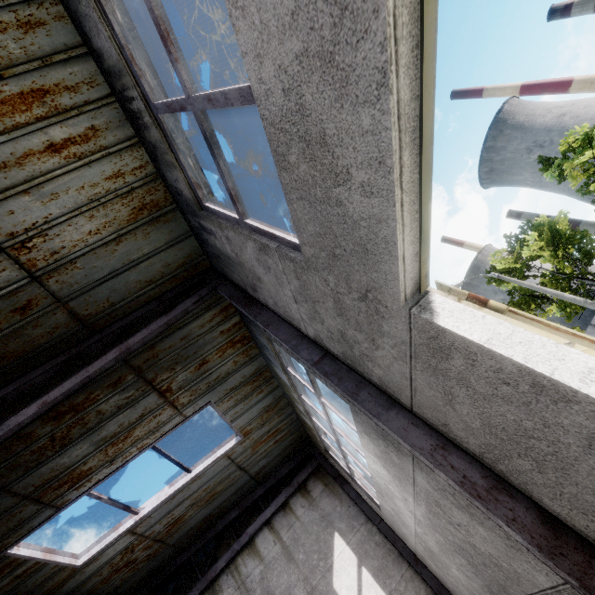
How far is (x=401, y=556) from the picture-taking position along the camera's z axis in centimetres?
776

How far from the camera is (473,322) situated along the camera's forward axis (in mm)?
1578

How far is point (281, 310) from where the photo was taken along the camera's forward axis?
371cm

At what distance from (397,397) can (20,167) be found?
15.8ft

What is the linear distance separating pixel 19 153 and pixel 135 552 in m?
9.42

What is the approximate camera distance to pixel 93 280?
4395 mm

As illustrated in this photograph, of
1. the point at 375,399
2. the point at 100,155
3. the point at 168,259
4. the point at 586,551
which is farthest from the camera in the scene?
the point at 168,259

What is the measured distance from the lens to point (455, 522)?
352 cm

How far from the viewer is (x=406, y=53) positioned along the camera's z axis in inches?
41.4

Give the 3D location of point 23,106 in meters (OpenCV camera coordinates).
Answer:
(-3.00, -2.10, 3.26)

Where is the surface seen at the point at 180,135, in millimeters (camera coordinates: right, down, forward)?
(-1642, -2283, 4188)

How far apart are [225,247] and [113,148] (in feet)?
6.29

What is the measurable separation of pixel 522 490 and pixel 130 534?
29.5 feet

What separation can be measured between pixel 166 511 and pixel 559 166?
78.6 ft

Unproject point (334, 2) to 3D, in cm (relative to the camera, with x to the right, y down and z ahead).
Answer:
(13, -102, 103)

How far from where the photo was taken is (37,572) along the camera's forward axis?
6.26 meters

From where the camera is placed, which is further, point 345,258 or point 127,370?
point 127,370

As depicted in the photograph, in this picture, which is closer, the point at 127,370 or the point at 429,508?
the point at 429,508

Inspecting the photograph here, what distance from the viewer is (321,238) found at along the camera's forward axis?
6.58ft

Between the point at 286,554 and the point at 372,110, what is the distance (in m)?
10.8

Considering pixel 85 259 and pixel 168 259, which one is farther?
pixel 168 259

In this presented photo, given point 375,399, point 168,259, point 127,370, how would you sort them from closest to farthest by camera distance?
point 375,399 → point 168,259 → point 127,370

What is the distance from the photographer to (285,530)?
8820 mm
